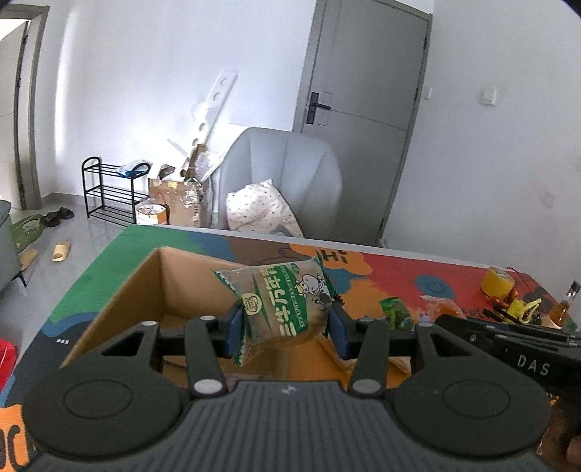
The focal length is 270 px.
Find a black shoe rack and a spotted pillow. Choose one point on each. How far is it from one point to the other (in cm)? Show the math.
Black shoe rack: pixel (109, 189), depth ~ 194.2 cm
Spotted pillow: pixel (261, 211), depth ~ 97.7 cm
Offset in the image plane ~ 148.8 cm
Depth offset = 194.2 - 97.7 = 96.5 cm
Total distance = sqrt(offset in the image plane**2 + depth offset**2) = sqrt(148.8**2 + 96.5**2) = 177.4 cm
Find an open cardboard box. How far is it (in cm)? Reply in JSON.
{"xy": [145, 280], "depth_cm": 25.0}
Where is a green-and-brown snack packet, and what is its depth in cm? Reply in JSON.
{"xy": [283, 301], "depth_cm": 14.1}
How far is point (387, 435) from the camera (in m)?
0.042
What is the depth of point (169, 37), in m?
1.405
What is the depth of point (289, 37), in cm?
146.1
